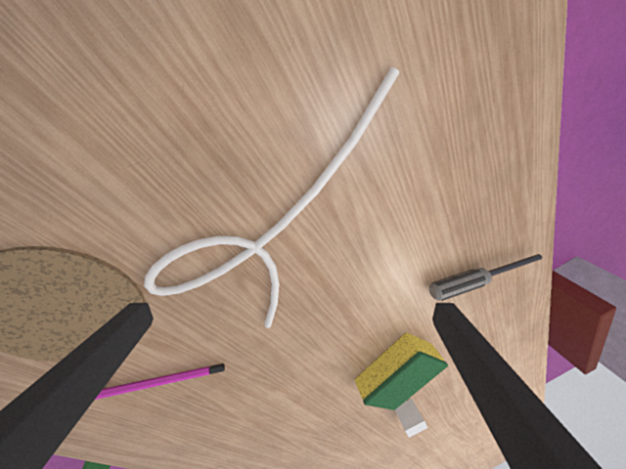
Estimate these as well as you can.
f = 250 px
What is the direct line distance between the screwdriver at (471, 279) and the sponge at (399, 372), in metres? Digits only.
0.130
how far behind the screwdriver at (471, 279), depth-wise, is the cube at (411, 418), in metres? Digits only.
0.124
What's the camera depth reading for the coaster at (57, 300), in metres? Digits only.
0.168
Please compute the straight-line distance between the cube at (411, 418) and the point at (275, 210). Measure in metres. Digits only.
0.400
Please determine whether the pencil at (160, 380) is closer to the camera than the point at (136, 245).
Nope.
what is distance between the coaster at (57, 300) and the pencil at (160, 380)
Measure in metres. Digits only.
0.112
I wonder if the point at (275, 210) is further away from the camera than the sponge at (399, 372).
Nope.
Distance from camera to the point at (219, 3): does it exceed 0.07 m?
Yep.
